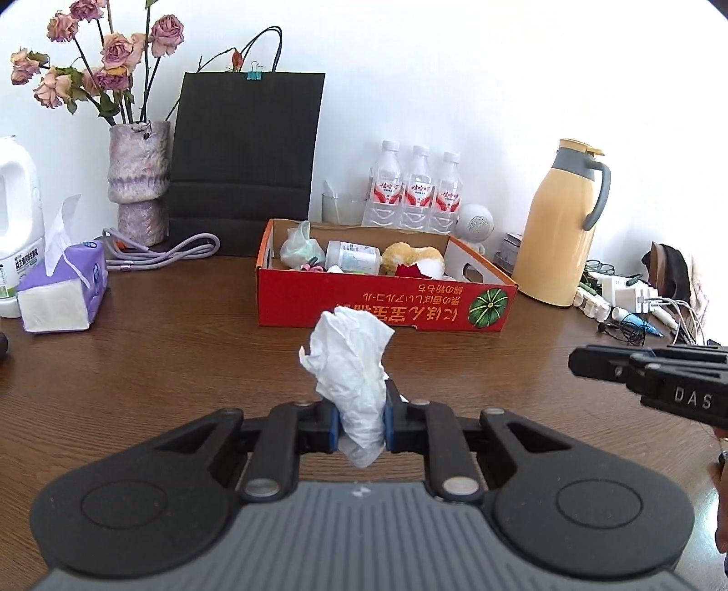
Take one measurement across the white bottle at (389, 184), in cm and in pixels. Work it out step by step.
True size ~ 5.8 cm
Edges: (371, 182), (402, 187)
Size in pixels = sqrt((402 - 371)**2 + (187 - 182)**2) = 31 px
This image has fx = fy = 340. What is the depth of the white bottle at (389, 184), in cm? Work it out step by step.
Distance from the camera = focal length * true size / size in pixels = 340 * 5.8 / 31 = 63.6 cm
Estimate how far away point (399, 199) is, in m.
0.625
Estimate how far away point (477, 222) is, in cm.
64.3
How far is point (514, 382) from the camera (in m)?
0.343
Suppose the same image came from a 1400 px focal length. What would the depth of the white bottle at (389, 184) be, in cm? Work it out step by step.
Distance from the camera = focal length * true size / size in pixels = 1400 * 5.8 / 31 = 261.9 cm
